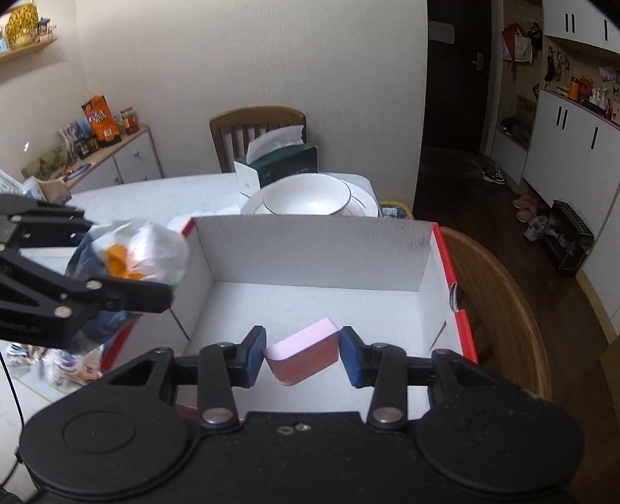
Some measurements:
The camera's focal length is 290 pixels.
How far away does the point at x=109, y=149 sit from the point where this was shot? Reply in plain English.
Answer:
Its depth is about 100.7 centimeters.
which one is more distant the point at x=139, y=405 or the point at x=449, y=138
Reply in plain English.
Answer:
The point at x=449, y=138 lies farther out.
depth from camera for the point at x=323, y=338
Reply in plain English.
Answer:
About 13.7 centimeters.
